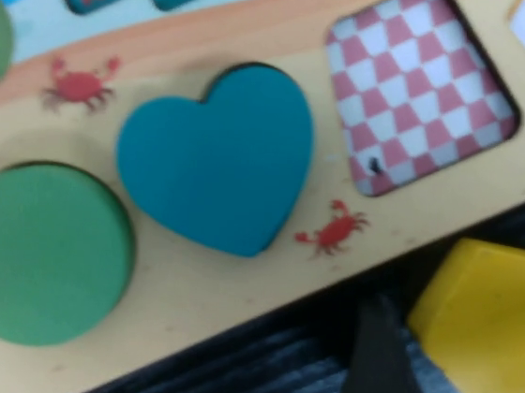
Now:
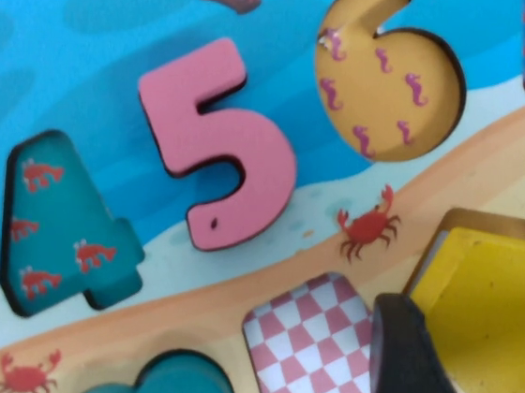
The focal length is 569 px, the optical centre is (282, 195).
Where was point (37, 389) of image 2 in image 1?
[91, 99]
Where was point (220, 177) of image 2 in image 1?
out of view
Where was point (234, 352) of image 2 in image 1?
[314, 70]
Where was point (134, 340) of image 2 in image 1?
[203, 48]
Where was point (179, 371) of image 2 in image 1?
[256, 75]
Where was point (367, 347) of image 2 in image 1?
[461, 80]
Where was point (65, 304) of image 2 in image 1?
[127, 1]
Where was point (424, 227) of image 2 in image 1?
out of view
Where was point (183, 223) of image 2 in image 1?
out of view
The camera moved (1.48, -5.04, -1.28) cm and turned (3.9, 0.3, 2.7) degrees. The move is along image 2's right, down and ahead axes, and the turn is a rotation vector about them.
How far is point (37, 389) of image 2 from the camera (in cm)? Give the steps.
Same point in image 1: (91, 99)
Lens distortion: small
Corrected for the turn = (91, 99) rotated by (-3.9, -0.3, -2.7) degrees = (86, 147)
Disparity in y = 147 - 389 = -242 px
Pixels from centre = 147 - 195 = -48 px
Depth = (focal length * move down - pixels from centre * move ahead) / disparity = (569 * (-5.04) - (-48) * (-1.28)) / (-242) = (-2867.76 - 61.44) / (-242) = -2929.2 / (-242) = 12.1 cm
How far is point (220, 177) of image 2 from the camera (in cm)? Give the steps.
Same point in image 1: out of view, so can't triangulate
Estimated depth: about 11.9 cm
